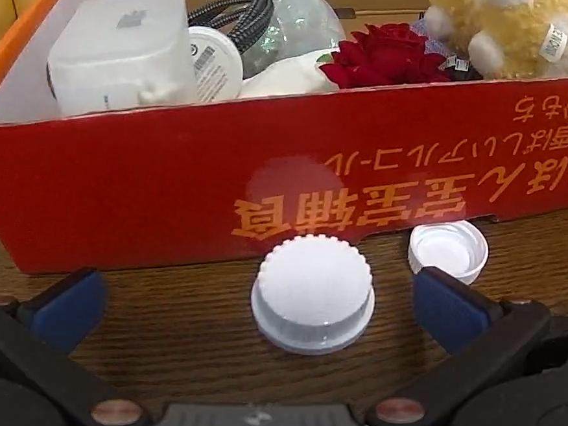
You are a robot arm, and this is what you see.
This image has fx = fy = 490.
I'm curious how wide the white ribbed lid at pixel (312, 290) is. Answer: I'd estimate 3.9 centimeters.
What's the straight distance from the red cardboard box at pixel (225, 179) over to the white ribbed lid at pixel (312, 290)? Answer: It comes to 4.4 centimeters.
